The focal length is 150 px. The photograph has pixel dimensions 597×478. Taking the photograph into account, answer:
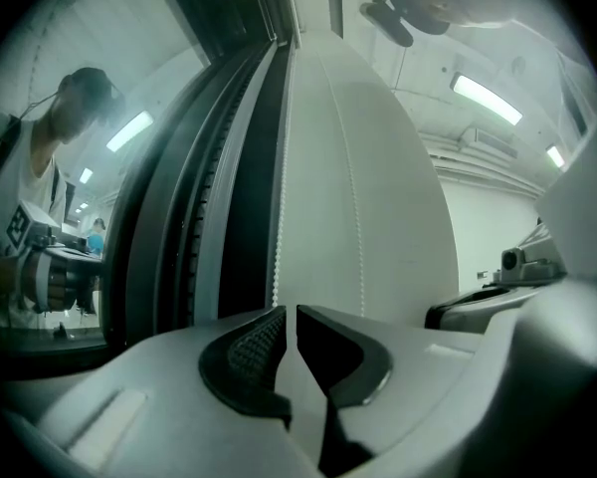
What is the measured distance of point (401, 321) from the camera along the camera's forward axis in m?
0.142

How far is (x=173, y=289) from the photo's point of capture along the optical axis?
0.095 m

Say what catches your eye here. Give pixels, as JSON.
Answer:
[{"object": "bead chain", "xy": [282, 210]}]

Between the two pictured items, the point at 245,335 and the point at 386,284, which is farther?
the point at 386,284

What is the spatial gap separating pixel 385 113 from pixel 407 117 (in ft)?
0.139

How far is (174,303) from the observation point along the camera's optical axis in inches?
3.66

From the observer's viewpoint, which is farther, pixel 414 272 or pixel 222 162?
pixel 414 272

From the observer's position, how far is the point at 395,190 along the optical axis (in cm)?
16.8

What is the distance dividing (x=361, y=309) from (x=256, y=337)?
0.123 meters

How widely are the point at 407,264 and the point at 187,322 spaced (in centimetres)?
22.4

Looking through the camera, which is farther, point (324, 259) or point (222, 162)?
point (324, 259)

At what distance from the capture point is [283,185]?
0.189 metres

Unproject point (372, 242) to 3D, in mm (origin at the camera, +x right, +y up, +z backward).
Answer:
(83, -4, -160)

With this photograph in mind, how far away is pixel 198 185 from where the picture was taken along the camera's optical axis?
0.369ft

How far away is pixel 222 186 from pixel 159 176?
0.242 feet

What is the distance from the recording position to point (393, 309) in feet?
0.485

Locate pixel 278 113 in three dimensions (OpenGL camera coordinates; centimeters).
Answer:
(-2.9, 18.6, -18.0)

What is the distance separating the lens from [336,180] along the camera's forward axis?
18.2 cm
